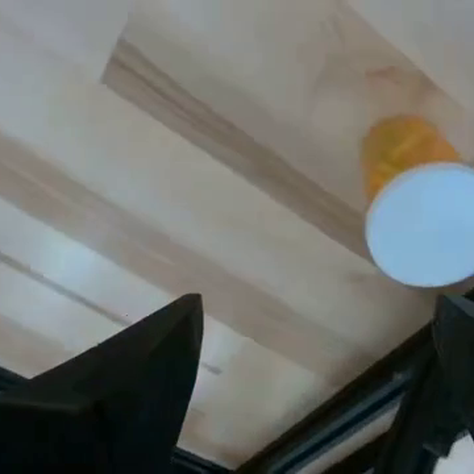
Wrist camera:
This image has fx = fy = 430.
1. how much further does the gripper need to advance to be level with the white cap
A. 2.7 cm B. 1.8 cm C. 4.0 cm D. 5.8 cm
C
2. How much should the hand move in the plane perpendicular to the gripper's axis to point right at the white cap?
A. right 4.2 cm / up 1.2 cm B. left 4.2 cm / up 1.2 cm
A
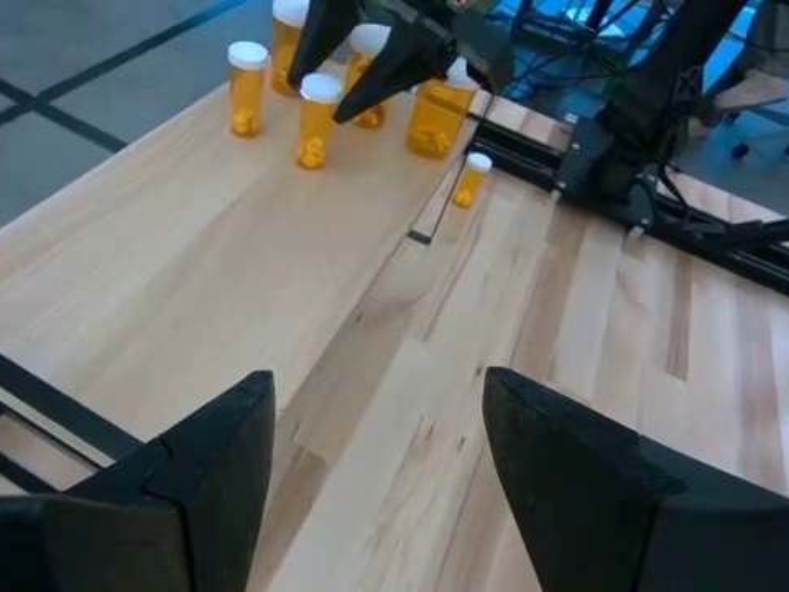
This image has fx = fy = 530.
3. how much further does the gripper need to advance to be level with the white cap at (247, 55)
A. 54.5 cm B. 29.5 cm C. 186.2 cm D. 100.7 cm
B
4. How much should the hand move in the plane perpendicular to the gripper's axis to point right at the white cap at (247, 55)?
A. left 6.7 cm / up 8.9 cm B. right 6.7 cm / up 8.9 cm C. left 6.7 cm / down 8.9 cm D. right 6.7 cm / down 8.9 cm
A
